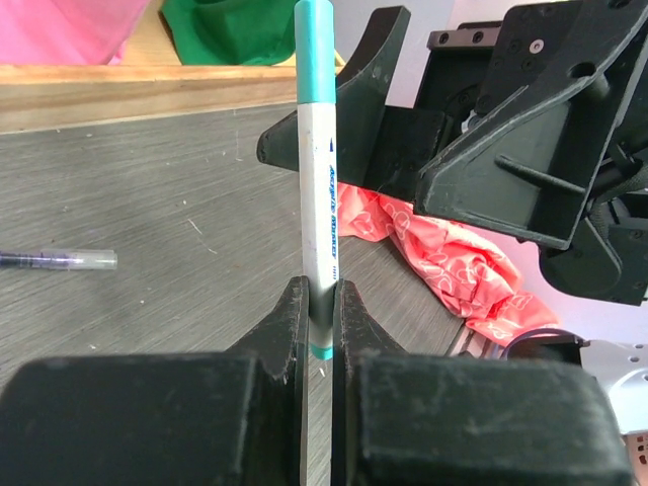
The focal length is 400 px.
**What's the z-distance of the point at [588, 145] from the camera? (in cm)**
around 14.9 centimetres

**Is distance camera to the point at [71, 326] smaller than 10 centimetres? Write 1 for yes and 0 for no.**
0

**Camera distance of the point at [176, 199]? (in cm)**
around 34.7 centimetres

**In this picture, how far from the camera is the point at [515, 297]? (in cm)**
around 61.0 centimetres

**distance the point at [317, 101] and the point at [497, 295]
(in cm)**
around 45.6 centimetres

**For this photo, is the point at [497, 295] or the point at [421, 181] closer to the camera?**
the point at [421, 181]

